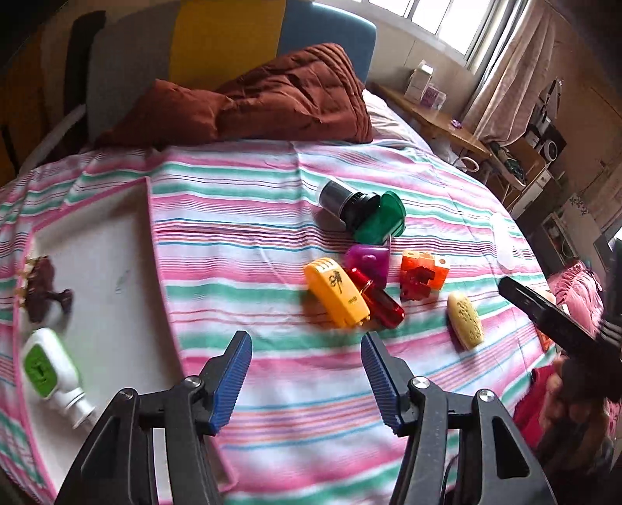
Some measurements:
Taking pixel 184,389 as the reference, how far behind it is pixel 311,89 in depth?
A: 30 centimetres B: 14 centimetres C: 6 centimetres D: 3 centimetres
A
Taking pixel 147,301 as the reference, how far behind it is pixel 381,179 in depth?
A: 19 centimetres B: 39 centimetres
A
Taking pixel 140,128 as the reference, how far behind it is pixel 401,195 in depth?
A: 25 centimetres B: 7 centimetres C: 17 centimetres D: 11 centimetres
D
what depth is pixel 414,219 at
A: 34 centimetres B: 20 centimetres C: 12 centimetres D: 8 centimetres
A
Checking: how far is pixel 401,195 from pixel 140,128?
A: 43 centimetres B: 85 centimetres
A
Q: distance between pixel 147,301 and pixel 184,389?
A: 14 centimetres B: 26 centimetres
A
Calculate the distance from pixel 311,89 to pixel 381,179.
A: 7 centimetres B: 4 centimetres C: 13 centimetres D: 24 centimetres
D
